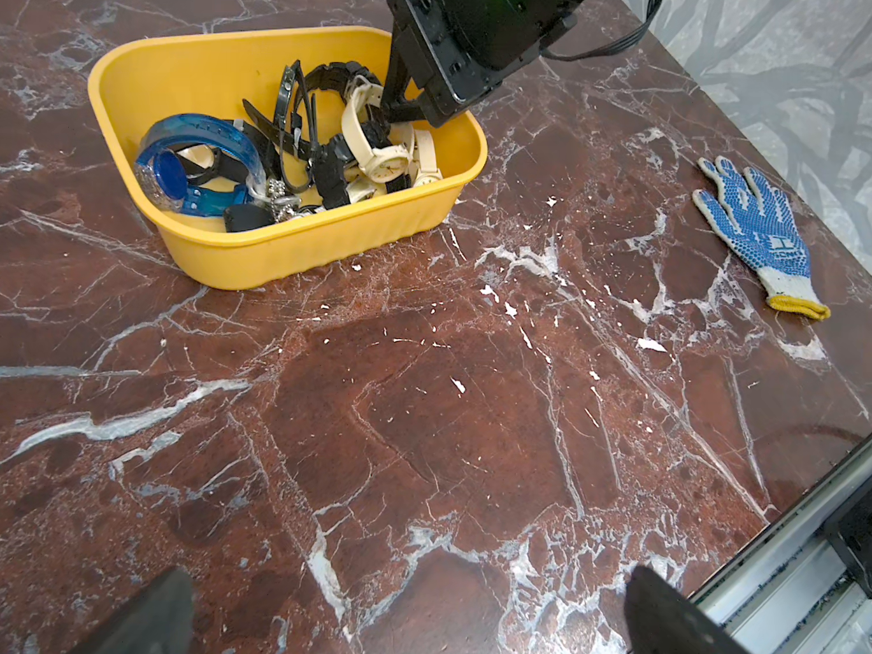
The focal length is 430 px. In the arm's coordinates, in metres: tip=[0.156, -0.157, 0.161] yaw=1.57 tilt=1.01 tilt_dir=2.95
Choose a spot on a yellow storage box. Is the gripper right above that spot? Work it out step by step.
Yellow storage box: at (153, 79)
Going straight down, the gripper lands at: (329, 600)
Offset right in the image ~ -0.149 m
Offset up in the image ~ 0.290 m
Image right, in the arm's axes = (cos(yaw), sin(yaw)) = (cos(1.57), sin(1.57)) = (0.001, 1.000)
Image up, in the arm's axes = (-sin(yaw), cos(yaw)) = (-1.000, 0.001)
Move = offset right * image right + offset up * image up = -0.149 * (0.001, 1.000) + 0.290 * (-1.000, 0.001) = (-0.290, -0.149) m
New position = tip + move = (0.156, -0.157) + (-0.290, -0.149) = (-0.134, -0.306) m
Length of the move = sqrt((-0.290)**2 + (-0.149)**2) = 0.326 m
Lined up (within 0.02 m)? 0.326 >= 0.02, so no
